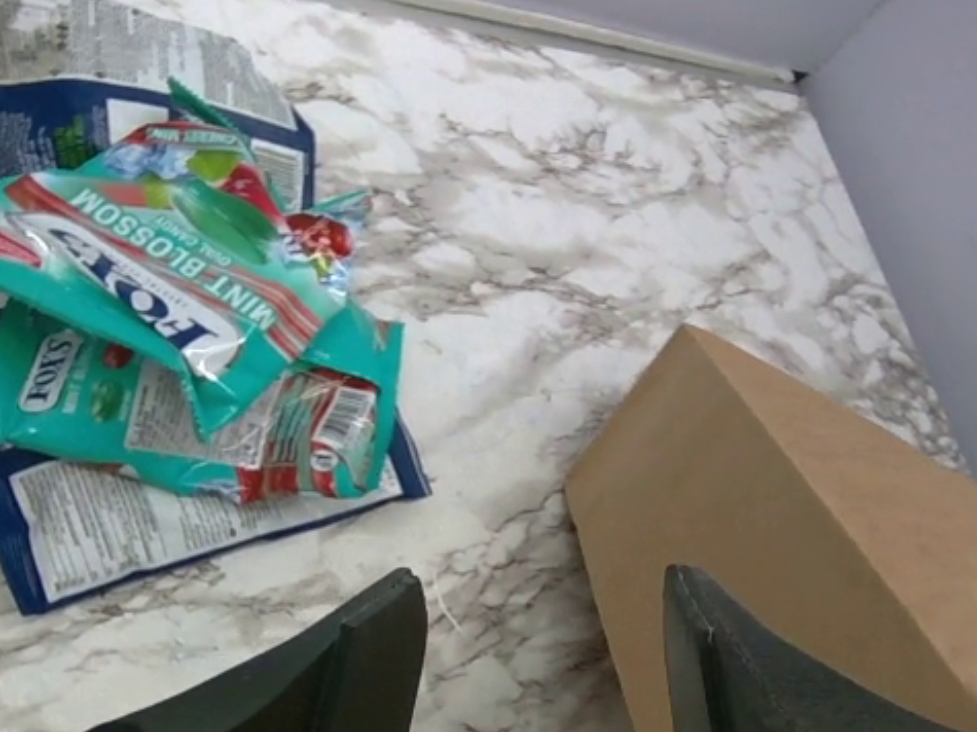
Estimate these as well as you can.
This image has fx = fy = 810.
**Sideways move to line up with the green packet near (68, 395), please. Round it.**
left 20cm

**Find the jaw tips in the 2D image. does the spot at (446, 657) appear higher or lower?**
lower

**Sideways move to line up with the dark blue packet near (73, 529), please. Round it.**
left 20cm

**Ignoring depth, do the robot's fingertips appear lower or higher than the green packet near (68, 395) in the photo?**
lower

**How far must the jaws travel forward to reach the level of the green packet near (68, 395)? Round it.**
15cm

